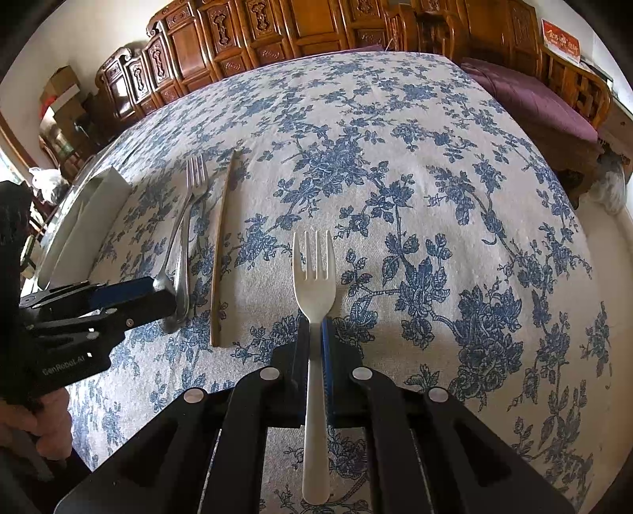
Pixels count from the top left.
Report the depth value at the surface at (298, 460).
9.8 centimeters

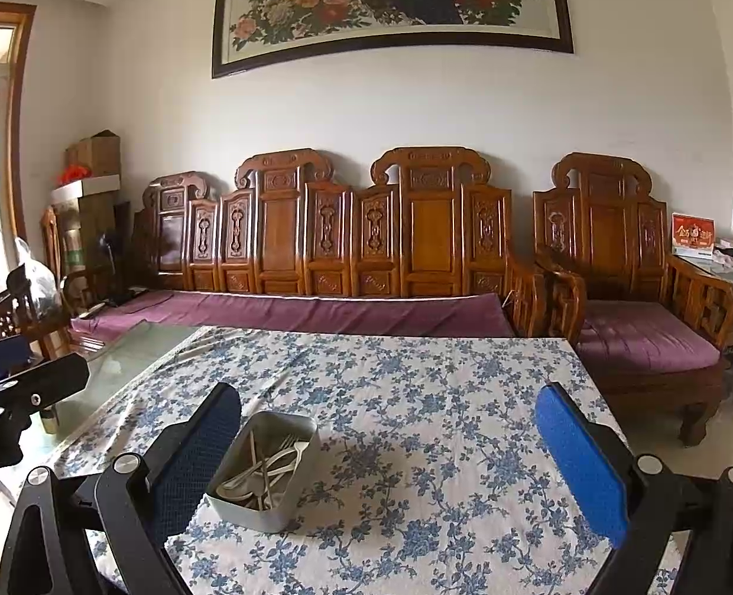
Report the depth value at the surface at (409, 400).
69.7 centimeters

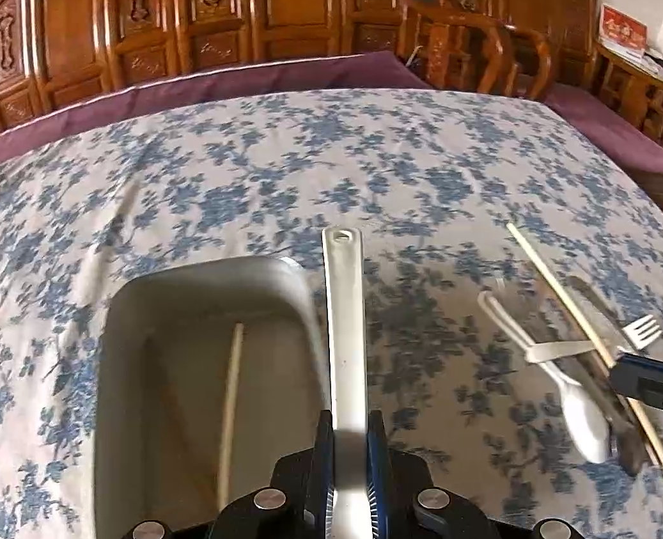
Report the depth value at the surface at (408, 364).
25.0 centimeters

